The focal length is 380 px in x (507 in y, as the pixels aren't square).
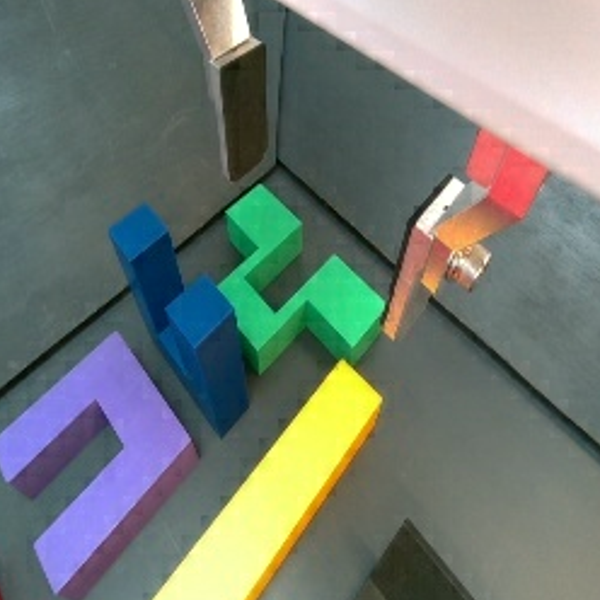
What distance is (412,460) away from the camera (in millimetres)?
284

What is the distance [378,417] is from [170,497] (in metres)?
0.163

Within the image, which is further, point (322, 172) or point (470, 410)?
point (322, 172)

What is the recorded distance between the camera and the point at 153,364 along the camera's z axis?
1.043 feet

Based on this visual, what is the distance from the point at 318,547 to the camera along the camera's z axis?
0.839 feet

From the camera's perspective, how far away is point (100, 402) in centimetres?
26.9

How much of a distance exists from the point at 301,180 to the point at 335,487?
0.254 m

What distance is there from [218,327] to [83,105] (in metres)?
0.221

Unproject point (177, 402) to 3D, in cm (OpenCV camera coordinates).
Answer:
(-9.8, 6.2, 30.2)

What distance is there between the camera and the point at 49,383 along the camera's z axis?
0.307 metres

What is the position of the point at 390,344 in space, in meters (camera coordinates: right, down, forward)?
(0.079, 0.029, 0.331)

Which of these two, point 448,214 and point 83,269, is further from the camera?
point 83,269

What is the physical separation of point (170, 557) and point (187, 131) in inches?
11.14

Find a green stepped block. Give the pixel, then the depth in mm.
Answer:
(342, 298), 315 mm

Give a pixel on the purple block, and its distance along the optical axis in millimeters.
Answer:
(148, 434), 259 millimeters

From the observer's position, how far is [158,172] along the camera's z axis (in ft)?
1.171

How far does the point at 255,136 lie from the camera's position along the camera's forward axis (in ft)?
0.584

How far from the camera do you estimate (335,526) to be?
26.2 cm

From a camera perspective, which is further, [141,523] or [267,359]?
[267,359]
